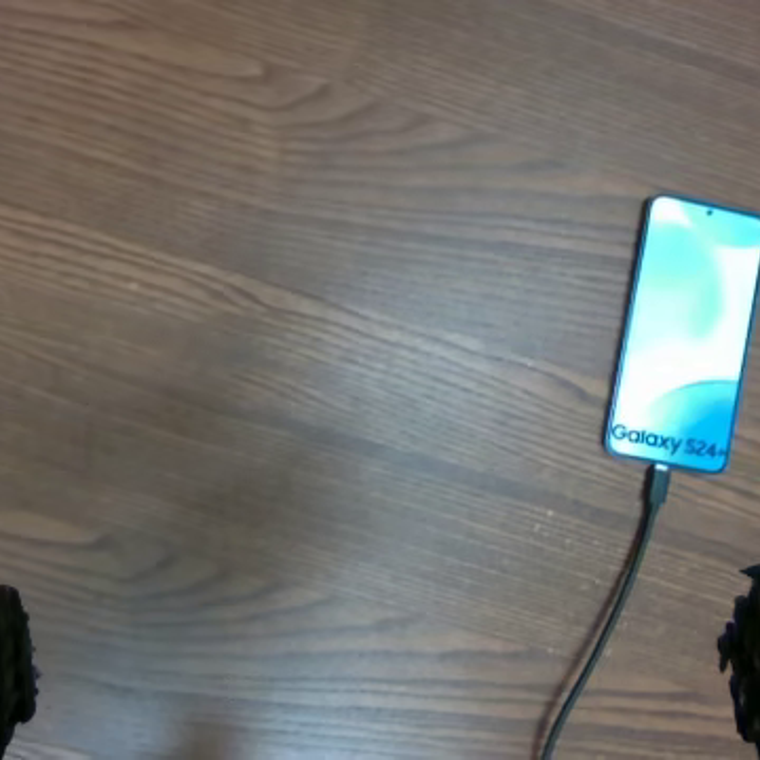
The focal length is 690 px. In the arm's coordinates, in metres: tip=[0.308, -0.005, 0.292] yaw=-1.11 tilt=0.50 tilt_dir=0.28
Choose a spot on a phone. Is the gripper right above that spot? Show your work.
Phone: at (704, 239)
Going straight down, the gripper lands at: (305, 460)
Gap right in the image ≈ 0.232 m
Gap up in the image ≈ 0.133 m
Image right, in the arm's axes = (cos(yaw), sin(yaw)) = (cos(-1.11), sin(-1.11)) = (0.445, -0.896)
Image up, in the arm's axes = (-sin(yaw), cos(yaw)) = (0.896, 0.445)
Move = gap right * image right + gap up * image up = 0.232 * (0.445, -0.896) + 0.133 * (0.896, 0.445) = (0.222, -0.149) m
Target = tip + move = (0.308, -0.005) + (0.222, -0.149) = (0.530, -0.154) m
Distance to move = sqrt(0.222^2 + (-0.149)^2) = 0.267 m
Lined up (within 0.02 m)? 0.267 >= 0.02, so no
